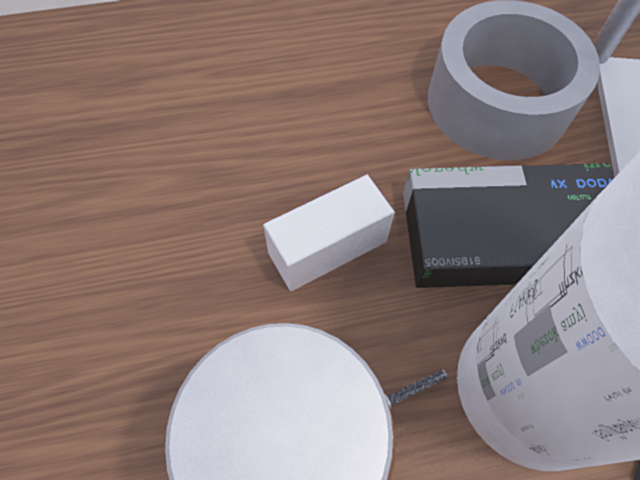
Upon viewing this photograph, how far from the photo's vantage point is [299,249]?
28.9 centimetres

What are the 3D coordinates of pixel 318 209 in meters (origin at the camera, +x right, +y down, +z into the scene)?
(-0.001, -0.018, 0.301)

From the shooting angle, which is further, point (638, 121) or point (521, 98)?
point (638, 121)

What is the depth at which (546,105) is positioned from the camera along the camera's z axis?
327 millimetres

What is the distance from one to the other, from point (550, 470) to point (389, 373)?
0.311 ft

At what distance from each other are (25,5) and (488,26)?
1.523ft

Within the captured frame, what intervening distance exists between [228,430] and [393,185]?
0.705ft

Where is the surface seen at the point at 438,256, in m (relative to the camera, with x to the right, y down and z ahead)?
(0.068, 0.009, 0.299)

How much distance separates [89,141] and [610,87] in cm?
38.2

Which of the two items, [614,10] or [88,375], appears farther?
[614,10]

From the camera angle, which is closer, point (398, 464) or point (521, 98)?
point (398, 464)

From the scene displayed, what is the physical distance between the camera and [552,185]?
0.321m

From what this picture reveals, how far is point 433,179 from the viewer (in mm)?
322

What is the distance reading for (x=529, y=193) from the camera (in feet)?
1.045

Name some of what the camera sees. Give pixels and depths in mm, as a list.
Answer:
- bolt (416, 387): 287 mm
- box (492, 218): 310 mm

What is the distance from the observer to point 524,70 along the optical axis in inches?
15.74

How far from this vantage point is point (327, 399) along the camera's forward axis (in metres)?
0.193

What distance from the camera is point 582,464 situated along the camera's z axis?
0.233 metres
